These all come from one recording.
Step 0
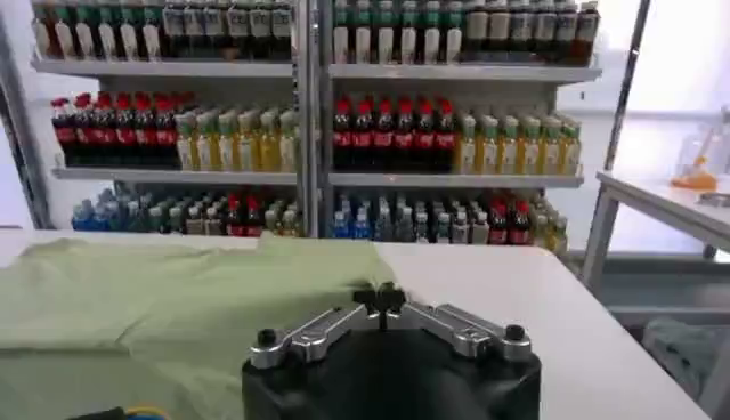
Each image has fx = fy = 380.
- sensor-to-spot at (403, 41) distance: 1.23 m
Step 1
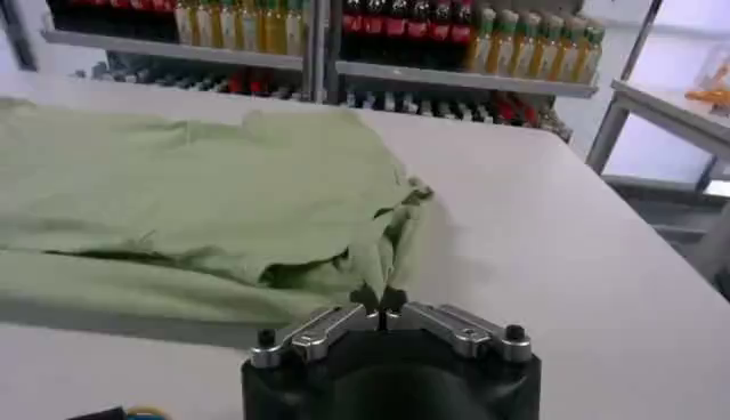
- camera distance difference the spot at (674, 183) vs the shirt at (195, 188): 1.77 m
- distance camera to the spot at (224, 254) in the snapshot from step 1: 0.26 m
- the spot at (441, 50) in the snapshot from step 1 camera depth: 1.26 m
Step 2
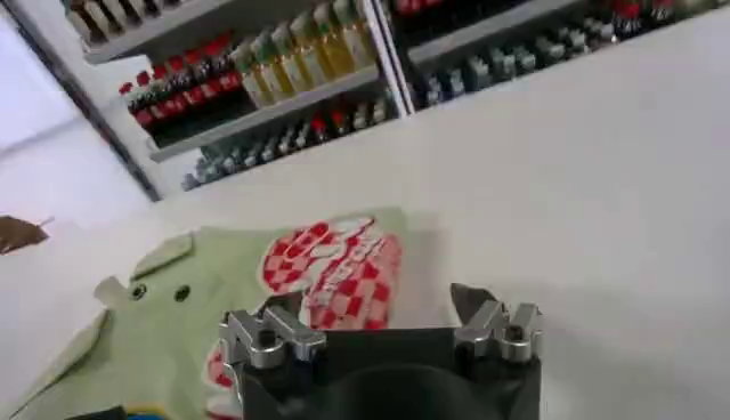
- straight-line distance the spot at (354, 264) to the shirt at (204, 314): 0.14 m
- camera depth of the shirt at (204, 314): 0.32 m
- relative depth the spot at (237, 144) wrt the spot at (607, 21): 0.46 m
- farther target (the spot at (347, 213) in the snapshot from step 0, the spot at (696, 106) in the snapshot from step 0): the spot at (696, 106) in the snapshot from step 0
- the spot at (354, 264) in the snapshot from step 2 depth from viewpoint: 0.29 m
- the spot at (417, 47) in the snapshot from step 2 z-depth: 1.11 m
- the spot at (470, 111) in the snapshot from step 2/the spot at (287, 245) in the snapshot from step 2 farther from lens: the spot at (470, 111) in the snapshot from step 2
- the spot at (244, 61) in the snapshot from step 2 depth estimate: 1.20 m
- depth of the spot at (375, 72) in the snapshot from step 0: 1.22 m
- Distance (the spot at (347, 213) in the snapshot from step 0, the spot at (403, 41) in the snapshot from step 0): 0.62 m
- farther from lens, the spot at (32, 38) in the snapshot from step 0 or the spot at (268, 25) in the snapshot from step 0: the spot at (32, 38) in the snapshot from step 0
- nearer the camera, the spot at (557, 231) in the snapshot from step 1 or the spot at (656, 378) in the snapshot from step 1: the spot at (656, 378) in the snapshot from step 1
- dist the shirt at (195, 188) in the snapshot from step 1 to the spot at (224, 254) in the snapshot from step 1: 0.13 m
